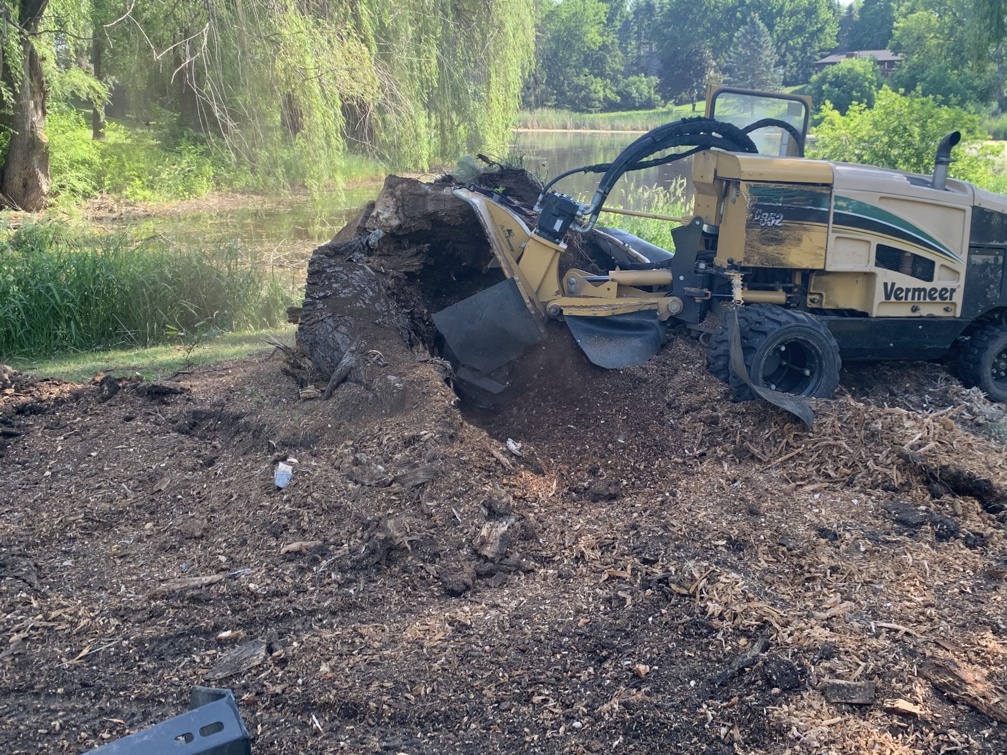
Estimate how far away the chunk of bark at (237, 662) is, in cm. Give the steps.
Opposite edges: (205, 678), (269, 644)
Physical size ≈ 28.4 cm
Apparent size = √((269 - 205)² + (678 - 644)²) = 72 px
Focal length ≈ 970 px
Depth = focal length × physical size / apparent size = 970 × 28.4 / 72 = 382.6 cm
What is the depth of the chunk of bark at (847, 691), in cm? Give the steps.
Opposite edges: (821, 690), (875, 693)
Physical size ≈ 20.2 cm
Apparent size = √((875 - 821)² + (693 - 690)²) = 54 px
Depth = focal length × physical size / apparent size = 970 × 20.2 / 54 = 362.9 cm
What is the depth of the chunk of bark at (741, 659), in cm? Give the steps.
Opposite edges: (715, 685), (769, 634)
Physical size ≈ 29.2 cm
Apparent size = √((769 - 715)² + (685 - 634)²) = 74 px
Depth = focal length × physical size / apparent size = 970 × 29.2 / 74 = 382.8 cm
